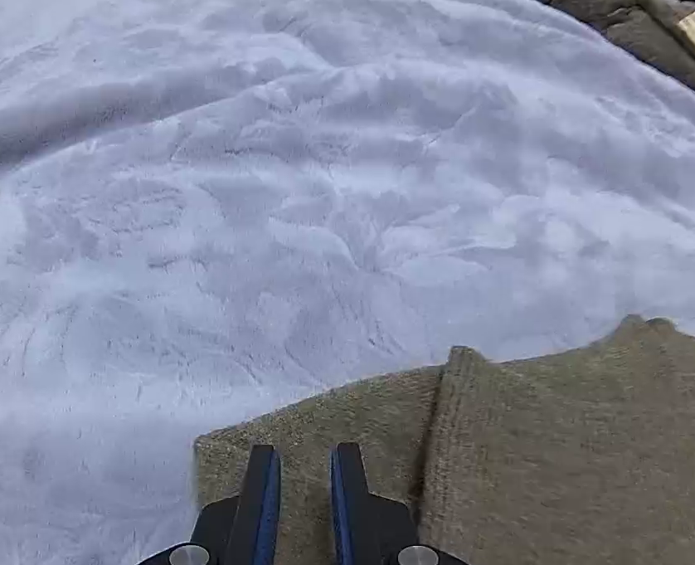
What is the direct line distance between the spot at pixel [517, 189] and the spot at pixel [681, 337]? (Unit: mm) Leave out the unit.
114
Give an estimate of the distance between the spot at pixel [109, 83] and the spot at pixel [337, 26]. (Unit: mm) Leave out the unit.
186
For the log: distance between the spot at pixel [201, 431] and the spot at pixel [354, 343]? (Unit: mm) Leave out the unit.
62
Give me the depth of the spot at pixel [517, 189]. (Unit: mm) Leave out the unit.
261
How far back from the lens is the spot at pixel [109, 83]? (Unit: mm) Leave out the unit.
249
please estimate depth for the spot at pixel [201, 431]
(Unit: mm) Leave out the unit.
151
